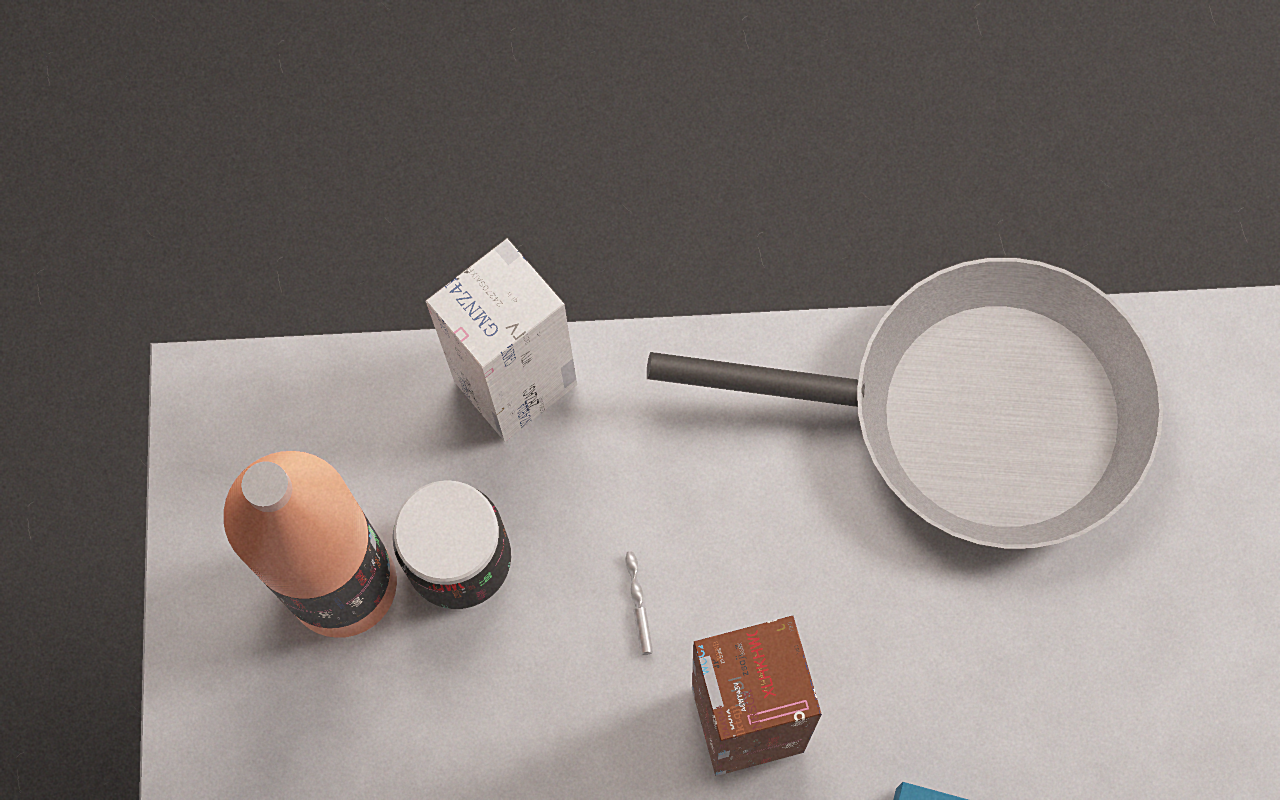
From the camera, how far is the jar located at (x=452, y=544) (metres)? No need to be exact.
1.5
Work out which of the spot at (x=255, y=609) and the spot at (x=1046, y=251) is closer to the camera.
spot at (x=255, y=609)
Which is farther away in this picture, the spot at (x=607, y=307) or the pan located at (x=990, y=401)?
spot at (x=607, y=307)
Could you work out the distance between the spot at (x=1046, y=251) and the pan located at (x=990, y=401) (metres)? No need to be exact.
0.9
I'm wondering how far the spot at (x=607, y=307) is from the jar located at (x=452, y=544). Answer in metres. No need to be exact.
1.0
